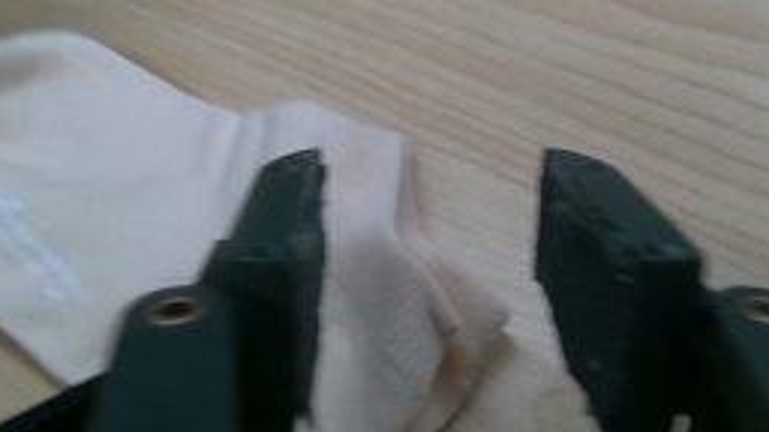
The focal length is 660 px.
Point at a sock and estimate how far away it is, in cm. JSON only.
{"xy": [55, 175], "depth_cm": 19.1}
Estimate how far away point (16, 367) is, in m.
0.164
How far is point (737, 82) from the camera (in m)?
0.164
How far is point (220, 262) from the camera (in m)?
0.071
